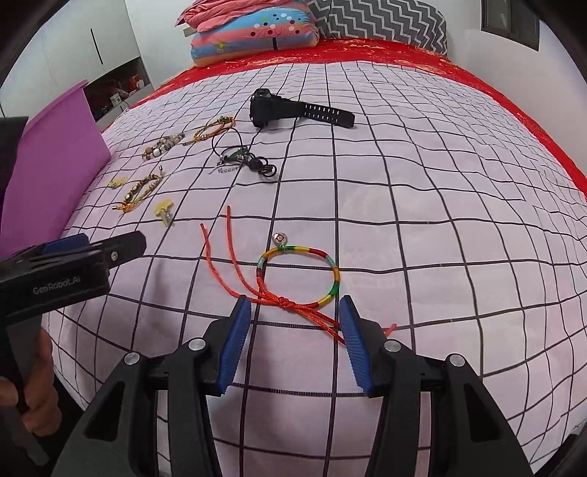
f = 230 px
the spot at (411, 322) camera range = 116 millimeters
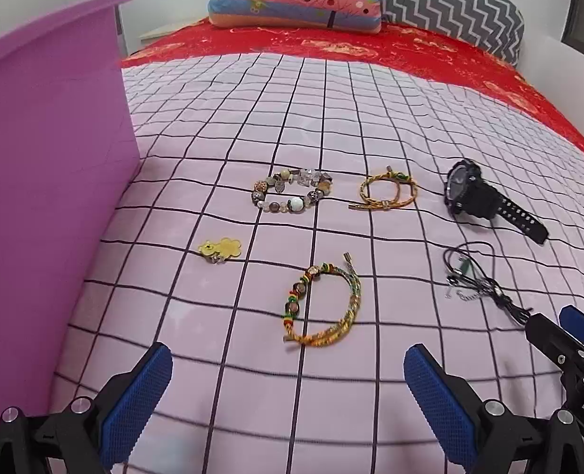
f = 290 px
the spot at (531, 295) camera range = 195 millimeters
